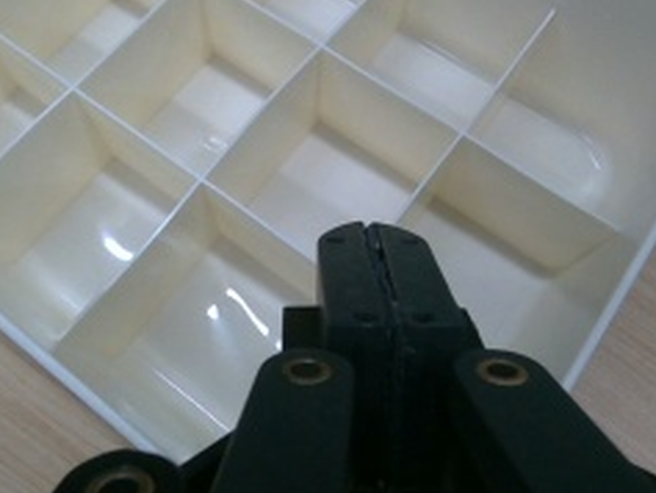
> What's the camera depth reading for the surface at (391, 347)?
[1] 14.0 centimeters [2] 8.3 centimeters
[2]
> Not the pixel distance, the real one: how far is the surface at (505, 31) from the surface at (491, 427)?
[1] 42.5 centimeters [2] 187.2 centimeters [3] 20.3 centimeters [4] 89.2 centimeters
[3]
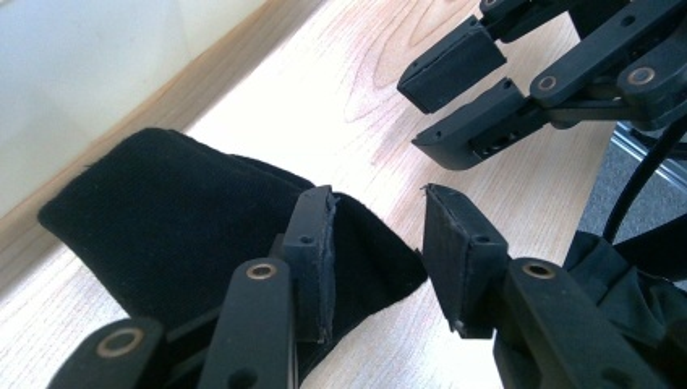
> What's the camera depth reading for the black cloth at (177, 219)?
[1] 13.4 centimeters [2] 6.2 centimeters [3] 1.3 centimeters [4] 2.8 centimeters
[1]
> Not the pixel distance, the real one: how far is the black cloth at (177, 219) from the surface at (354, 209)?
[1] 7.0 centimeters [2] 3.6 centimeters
[1]
